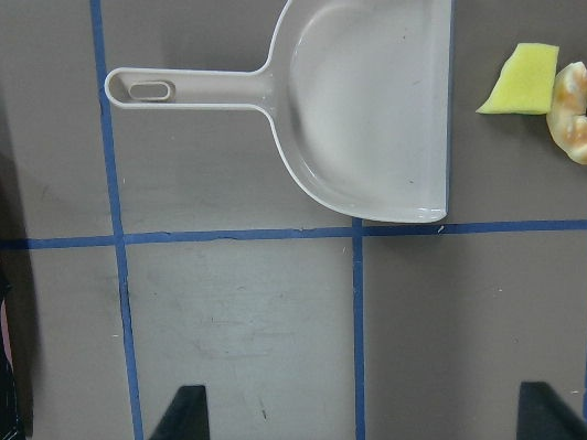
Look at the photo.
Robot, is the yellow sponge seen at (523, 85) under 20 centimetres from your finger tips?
no
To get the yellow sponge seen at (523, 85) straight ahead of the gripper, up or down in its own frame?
up
